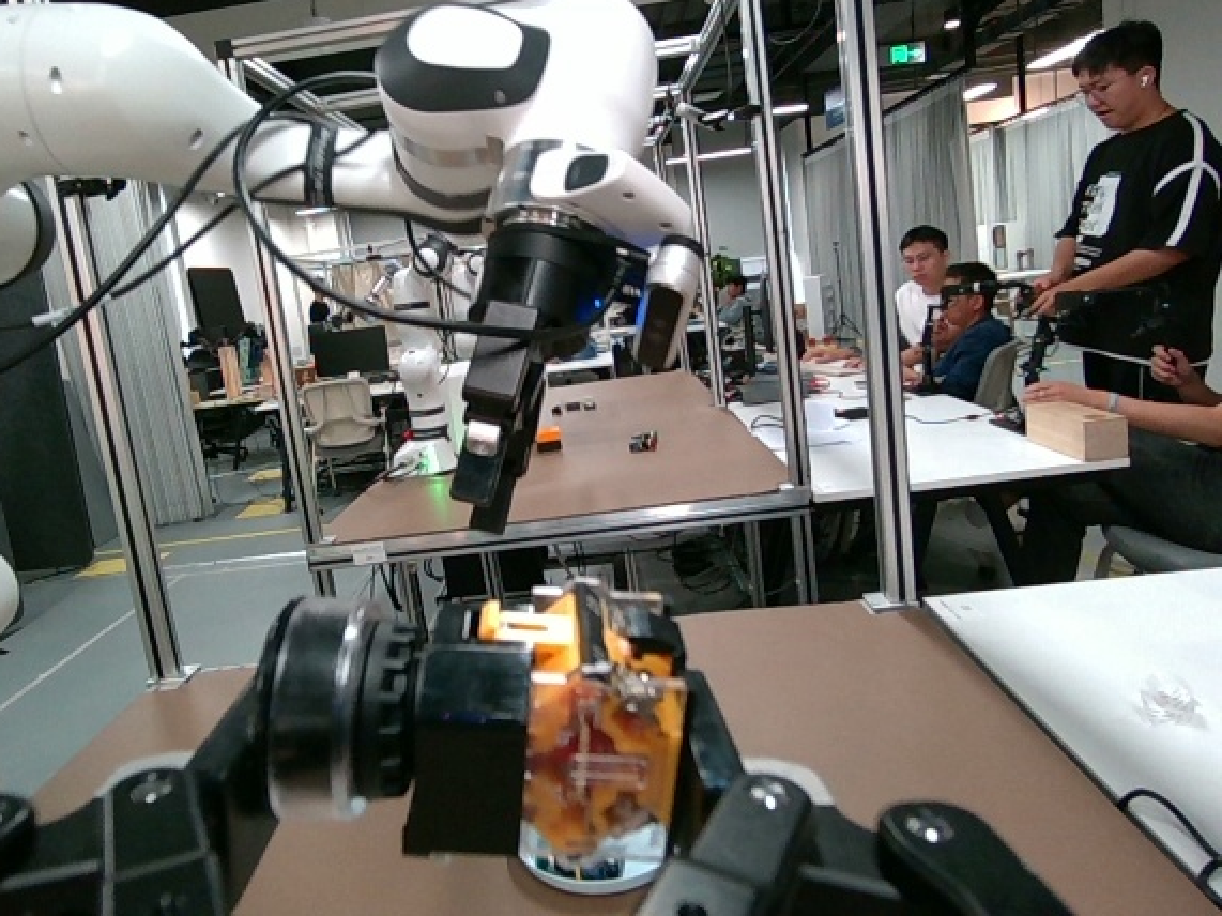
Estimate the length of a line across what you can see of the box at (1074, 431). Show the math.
True size ≈ 22.3 cm
Opposite edges: (1028, 431), (1126, 431)
Size in the image = 1126 − 1028 = 98 px
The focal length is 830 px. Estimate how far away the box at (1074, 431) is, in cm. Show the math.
Depth = focal length × true size ÷ size in the image = 830 × 22.3 ÷ 98 = 188.9 cm
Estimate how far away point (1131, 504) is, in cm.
193.7
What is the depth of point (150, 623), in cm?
129.7
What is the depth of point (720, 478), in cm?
209.5
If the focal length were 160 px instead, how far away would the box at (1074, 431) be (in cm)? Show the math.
Depth = focal length × true size ÷ size in the image = 160 × 22.3 ÷ 98 = 36.4 cm
